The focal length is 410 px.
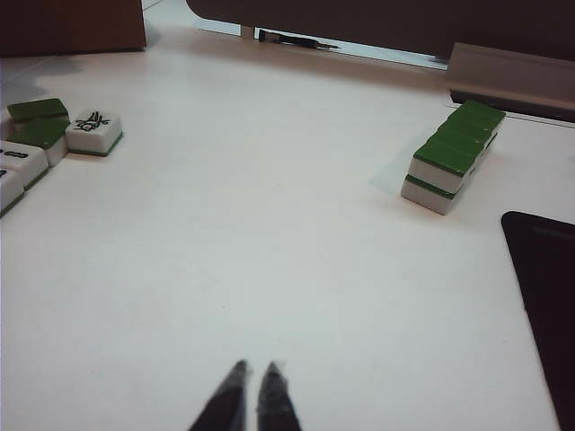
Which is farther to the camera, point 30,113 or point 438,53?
point 438,53

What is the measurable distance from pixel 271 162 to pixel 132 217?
0.14 m

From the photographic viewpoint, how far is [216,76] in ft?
1.76

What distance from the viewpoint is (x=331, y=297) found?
266 mm

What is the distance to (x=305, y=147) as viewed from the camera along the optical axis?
0.42 metres

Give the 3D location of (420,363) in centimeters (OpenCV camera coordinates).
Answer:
(7.2, 8.4, 23.5)

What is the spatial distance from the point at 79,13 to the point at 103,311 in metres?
0.44

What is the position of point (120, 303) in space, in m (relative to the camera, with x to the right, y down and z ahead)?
(-0.104, 0.052, 0.244)

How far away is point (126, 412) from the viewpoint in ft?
0.64

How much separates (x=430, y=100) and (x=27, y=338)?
0.52 meters

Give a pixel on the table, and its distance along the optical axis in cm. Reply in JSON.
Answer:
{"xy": [270, 225], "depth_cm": 31.5}

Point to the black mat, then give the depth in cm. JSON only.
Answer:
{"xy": [544, 287], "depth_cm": 29.2}

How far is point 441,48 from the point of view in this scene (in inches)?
24.88

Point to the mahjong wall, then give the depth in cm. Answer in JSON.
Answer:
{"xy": [451, 155], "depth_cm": 34.4}

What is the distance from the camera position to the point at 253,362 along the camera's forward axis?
0.22 meters

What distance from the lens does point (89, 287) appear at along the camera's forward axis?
0.25m

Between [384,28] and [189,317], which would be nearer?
[189,317]

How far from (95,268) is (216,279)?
0.08 meters

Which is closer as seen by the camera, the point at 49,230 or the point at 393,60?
the point at 49,230

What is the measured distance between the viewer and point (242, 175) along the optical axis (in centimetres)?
36.4
